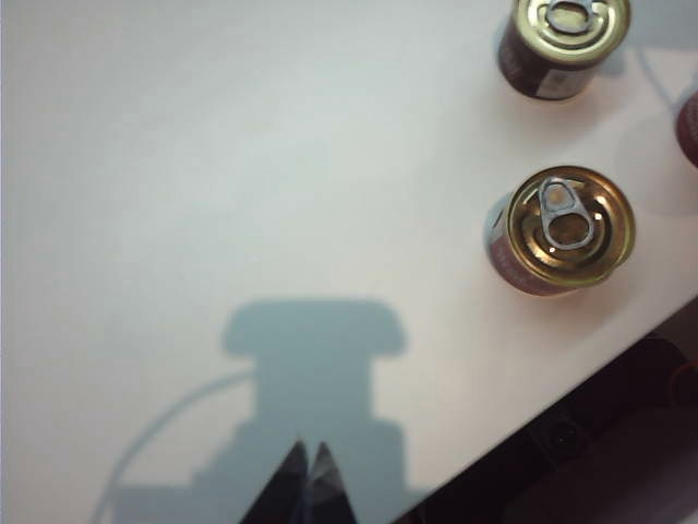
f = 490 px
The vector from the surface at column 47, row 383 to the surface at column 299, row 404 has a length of 12.7 cm.
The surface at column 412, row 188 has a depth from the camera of 25.6 cm.
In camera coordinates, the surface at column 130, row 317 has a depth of 25.2 cm.
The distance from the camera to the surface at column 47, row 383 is 24.8 cm.
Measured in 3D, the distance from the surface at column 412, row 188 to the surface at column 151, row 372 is 16.1 cm.
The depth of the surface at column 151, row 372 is 24.6 cm.
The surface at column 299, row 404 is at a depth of 23.8 cm.
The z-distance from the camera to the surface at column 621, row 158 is 25.3 cm.
